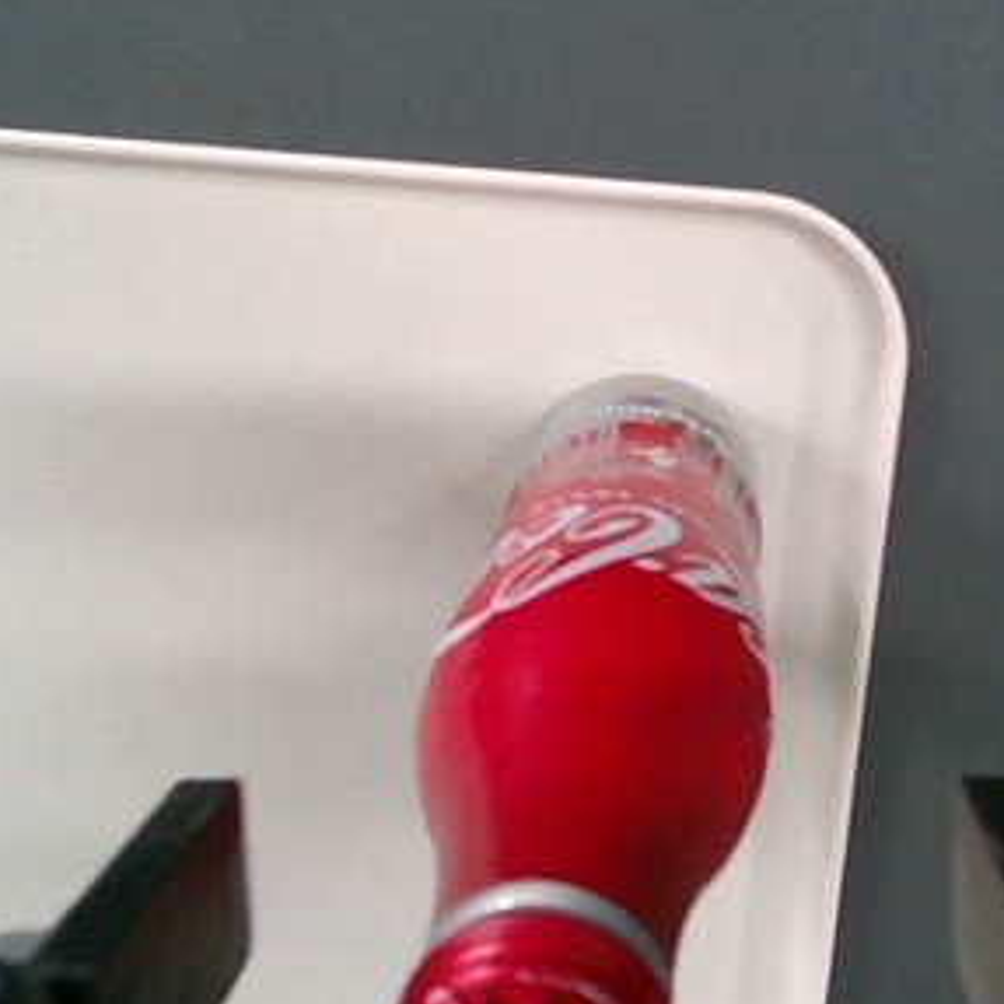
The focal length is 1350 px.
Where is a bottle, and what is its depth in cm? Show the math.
Pixel: (596, 708)
Endpoints: (422, 771), (749, 808)
Size in pixels = √((749 - 422)² + (808 - 771)²) = 329 px
Physical size ≈ 3.9 cm
Distance = focal length × physical size / size in pixels = 1350 × 3.9 / 329 = 16.0 cm
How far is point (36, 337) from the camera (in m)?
0.29
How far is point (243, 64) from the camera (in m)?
0.28
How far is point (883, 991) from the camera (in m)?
0.32
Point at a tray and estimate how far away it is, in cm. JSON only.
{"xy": [5, 481], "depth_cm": 29.3}
